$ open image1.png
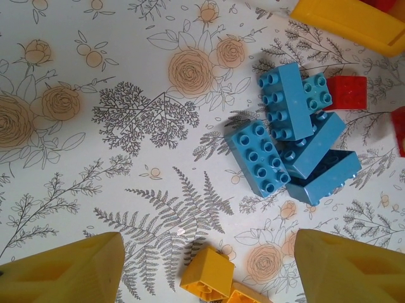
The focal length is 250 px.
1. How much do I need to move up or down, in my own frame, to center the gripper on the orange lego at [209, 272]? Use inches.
That's 4.1 inches down, gripper frame.
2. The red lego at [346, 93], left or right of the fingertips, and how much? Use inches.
Around 5.3 inches to the right.
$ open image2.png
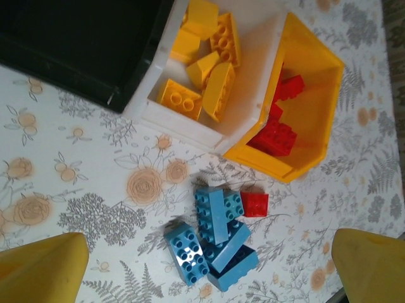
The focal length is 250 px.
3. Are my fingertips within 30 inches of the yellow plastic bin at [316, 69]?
yes
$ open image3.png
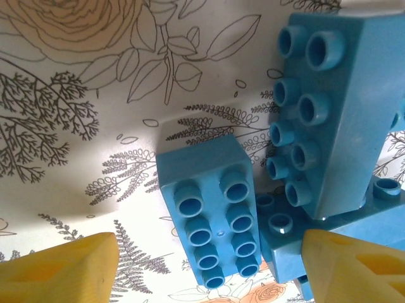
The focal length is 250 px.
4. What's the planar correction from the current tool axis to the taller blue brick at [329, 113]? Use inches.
1.3 inches to the right and 2.0 inches up.
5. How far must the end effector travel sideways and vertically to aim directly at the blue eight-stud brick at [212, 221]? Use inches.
It needs 0.0 inches to the right and 0.3 inches up.
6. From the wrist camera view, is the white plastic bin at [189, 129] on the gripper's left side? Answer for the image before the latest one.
yes
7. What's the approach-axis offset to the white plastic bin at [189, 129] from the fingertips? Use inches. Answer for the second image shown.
The white plastic bin at [189, 129] is 6.9 inches ahead.
